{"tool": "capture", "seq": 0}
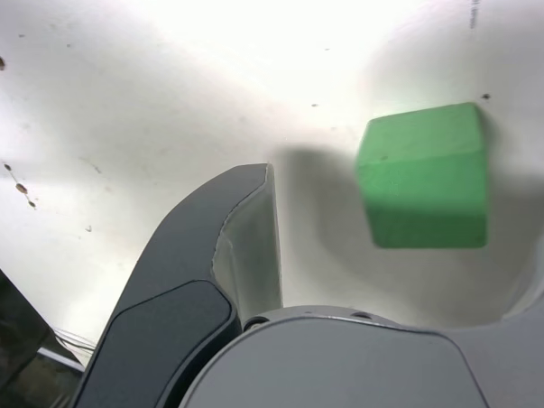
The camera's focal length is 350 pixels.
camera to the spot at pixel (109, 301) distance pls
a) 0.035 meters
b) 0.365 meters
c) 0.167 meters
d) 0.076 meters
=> b) 0.365 meters
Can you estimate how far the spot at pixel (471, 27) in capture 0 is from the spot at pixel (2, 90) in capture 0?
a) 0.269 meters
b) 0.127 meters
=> a) 0.269 meters
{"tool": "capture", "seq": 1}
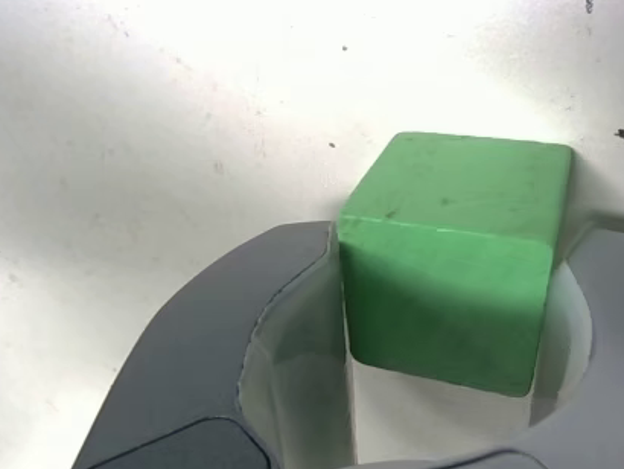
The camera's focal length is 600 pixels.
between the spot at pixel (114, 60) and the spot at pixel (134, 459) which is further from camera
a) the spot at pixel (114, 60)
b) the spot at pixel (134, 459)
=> a) the spot at pixel (114, 60)
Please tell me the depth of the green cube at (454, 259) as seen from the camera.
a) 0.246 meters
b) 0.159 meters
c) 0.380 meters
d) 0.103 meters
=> d) 0.103 meters
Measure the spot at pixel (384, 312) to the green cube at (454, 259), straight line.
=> 0.019 meters
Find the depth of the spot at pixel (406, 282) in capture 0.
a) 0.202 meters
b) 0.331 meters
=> a) 0.202 meters
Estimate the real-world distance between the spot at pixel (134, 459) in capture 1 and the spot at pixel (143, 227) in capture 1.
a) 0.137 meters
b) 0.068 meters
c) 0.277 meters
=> a) 0.137 meters
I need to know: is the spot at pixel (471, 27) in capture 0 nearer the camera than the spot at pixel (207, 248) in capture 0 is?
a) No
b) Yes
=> a) No
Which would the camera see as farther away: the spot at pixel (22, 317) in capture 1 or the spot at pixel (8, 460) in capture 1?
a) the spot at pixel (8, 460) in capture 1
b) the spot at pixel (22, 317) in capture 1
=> a) the spot at pixel (8, 460) in capture 1
